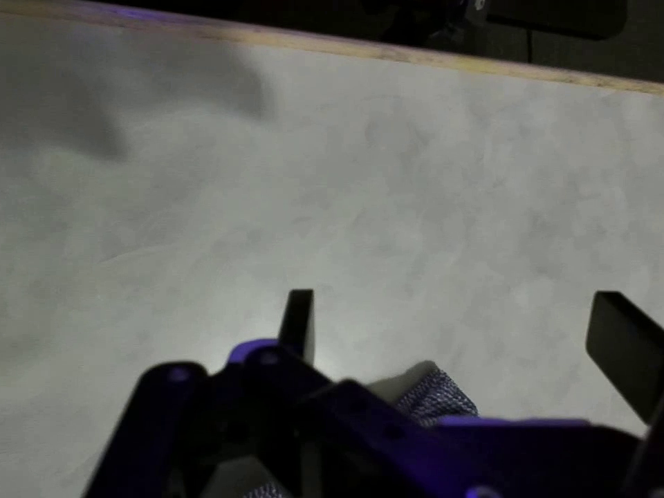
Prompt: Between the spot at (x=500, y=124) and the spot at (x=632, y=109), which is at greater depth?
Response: the spot at (x=632, y=109)

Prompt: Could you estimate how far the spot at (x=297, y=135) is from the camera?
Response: 29.2 centimetres

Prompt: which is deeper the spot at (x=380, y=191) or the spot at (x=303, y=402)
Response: the spot at (x=380, y=191)

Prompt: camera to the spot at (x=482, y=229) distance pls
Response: 35.3 centimetres

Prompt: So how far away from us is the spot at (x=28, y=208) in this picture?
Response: 24.3 centimetres

